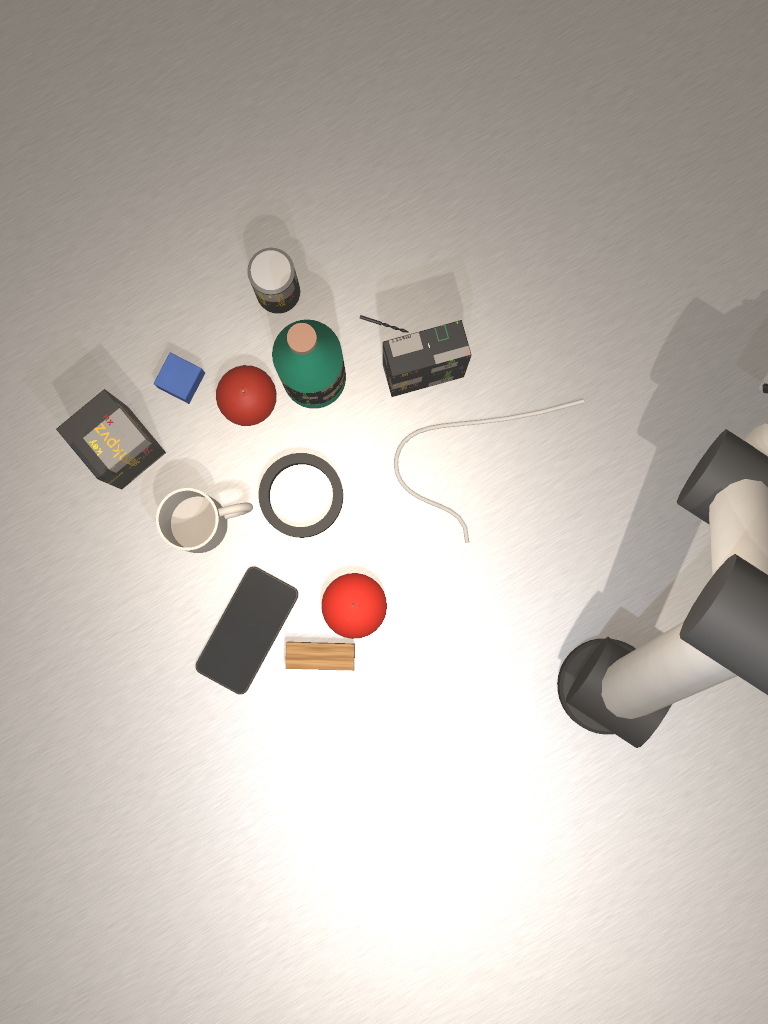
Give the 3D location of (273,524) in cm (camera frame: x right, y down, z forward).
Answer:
(-13.0, 1.5, 196.8)

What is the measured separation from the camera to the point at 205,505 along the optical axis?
78.31 inches

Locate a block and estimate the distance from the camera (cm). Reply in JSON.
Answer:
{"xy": [179, 378], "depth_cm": 195.9}

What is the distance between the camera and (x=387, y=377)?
1956 millimetres

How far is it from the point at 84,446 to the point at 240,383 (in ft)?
0.688

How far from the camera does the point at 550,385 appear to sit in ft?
6.563

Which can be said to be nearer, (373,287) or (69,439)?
(69,439)

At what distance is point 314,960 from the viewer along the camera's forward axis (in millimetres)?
1964

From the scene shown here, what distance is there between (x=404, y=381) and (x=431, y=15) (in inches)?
18.74

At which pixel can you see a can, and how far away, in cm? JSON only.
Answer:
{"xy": [274, 280], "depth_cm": 187.2}

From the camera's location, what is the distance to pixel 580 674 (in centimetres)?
185.1

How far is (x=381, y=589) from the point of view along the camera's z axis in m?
1.943

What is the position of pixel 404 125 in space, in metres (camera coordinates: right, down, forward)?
(0.025, -0.466, 2.017)

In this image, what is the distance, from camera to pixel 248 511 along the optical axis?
1.936 m

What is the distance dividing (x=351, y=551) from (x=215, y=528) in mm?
188

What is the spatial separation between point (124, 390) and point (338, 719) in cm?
46.8

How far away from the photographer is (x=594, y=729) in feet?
6.378

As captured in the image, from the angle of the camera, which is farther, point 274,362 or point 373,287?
point 373,287
